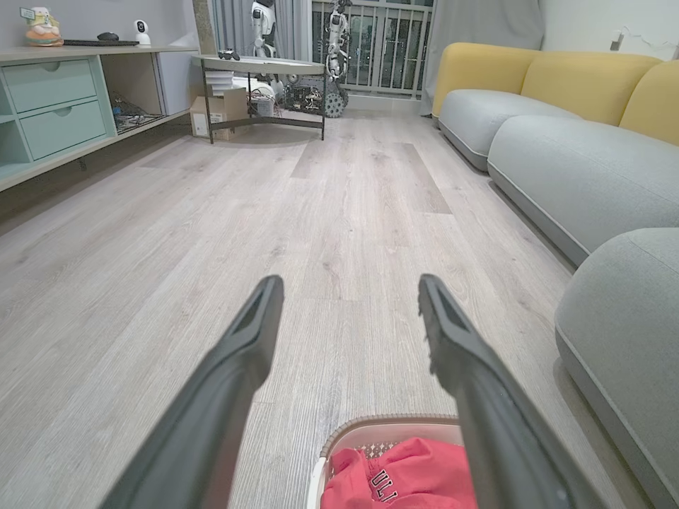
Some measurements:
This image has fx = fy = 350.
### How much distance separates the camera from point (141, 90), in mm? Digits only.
1858

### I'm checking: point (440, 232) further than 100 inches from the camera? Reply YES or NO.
NO.

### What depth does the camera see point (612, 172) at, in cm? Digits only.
91.9

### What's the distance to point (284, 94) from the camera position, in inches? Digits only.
129.5

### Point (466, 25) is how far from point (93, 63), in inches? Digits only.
123.9

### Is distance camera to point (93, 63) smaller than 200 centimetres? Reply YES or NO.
YES.

